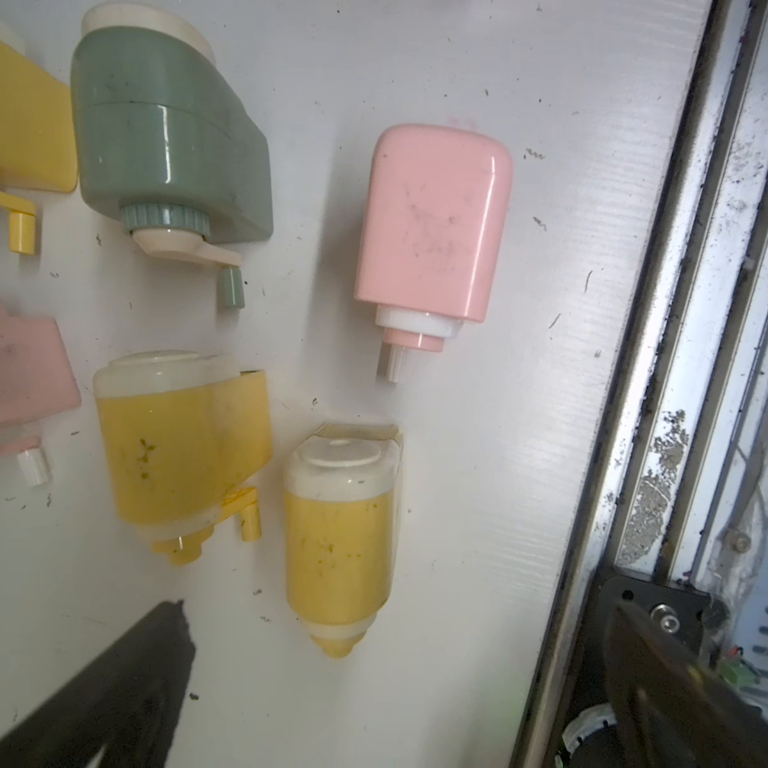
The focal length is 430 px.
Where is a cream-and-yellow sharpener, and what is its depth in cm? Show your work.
Position in the image: (182, 409)
Opposite edges: (173, 350), (208, 537)
Size in the image = √((208 − 173)² + (537 − 350)²) = 190 px
True size ≈ 7.8 cm
Depth = focal length × true size / size in the image = 430 × 7.8 / 190 = 17.7 cm
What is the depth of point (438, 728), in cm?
25.8
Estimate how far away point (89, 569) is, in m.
0.27
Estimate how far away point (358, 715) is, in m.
0.26
